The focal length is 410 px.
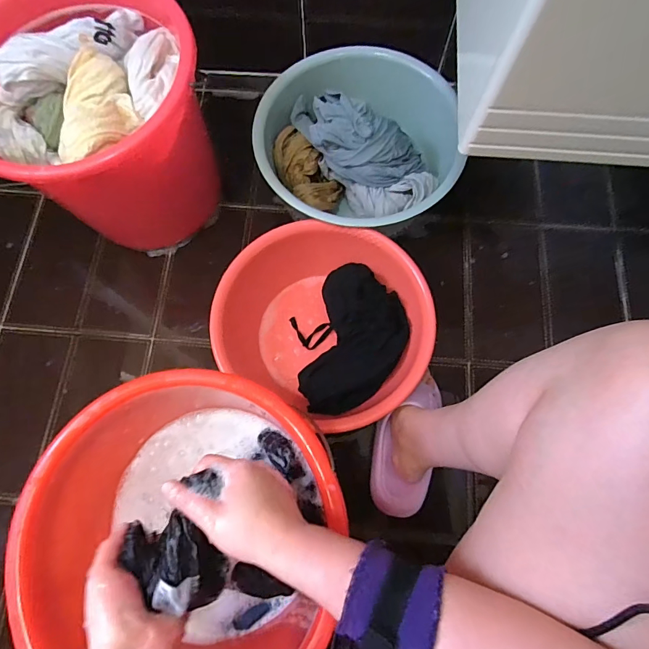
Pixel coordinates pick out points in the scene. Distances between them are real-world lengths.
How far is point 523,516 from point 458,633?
0.302ft

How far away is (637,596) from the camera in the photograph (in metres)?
0.252

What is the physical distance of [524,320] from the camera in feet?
2.657

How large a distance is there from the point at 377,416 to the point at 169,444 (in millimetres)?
309

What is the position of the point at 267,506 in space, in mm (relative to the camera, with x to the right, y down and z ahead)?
(-51, 161, 362)

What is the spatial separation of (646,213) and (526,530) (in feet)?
3.458

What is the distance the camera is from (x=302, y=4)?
820 millimetres

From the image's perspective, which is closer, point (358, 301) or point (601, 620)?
point (601, 620)

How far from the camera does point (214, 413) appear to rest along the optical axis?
606mm

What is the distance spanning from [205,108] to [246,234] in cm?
34.7

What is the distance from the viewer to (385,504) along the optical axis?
0.628 metres

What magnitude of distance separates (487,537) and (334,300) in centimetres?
47.4

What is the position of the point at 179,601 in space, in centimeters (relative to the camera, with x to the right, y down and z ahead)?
(-11.9, 22.7, 33.4)

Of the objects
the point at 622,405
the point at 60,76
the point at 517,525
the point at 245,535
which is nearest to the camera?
the point at 622,405

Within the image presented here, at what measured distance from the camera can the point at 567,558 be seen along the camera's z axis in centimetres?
27.9

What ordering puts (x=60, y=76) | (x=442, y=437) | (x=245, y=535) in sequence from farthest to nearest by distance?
(x=60, y=76) → (x=442, y=437) → (x=245, y=535)

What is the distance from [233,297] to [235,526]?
0.416m

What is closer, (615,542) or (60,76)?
(615,542)

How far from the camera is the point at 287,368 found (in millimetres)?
769

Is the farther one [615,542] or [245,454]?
[245,454]

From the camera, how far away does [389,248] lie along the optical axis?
69.9 centimetres

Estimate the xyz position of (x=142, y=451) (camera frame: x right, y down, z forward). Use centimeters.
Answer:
(-26.3, 18.4, 59.0)

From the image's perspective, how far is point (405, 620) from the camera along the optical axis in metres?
0.285
